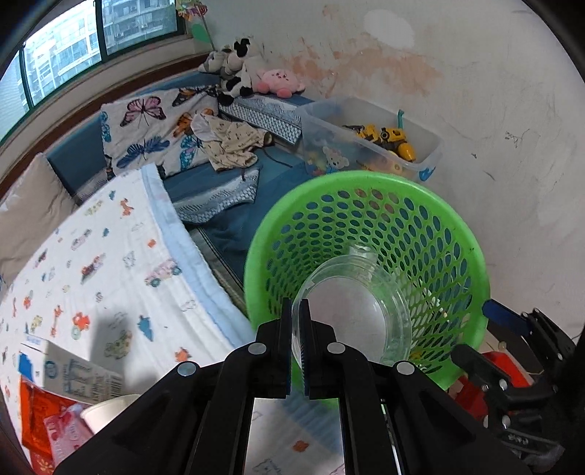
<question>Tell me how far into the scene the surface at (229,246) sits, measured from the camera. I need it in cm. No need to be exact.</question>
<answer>62 centimeters</answer>
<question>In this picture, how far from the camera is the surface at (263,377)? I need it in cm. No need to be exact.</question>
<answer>7 centimeters</answer>
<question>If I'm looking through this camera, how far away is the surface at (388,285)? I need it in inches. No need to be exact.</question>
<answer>6 inches</answer>
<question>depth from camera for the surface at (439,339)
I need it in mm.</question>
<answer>211 millimeters</answer>
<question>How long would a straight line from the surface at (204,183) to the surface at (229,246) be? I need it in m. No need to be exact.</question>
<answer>0.33 meters</answer>
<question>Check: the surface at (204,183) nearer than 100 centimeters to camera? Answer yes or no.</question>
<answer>yes</answer>
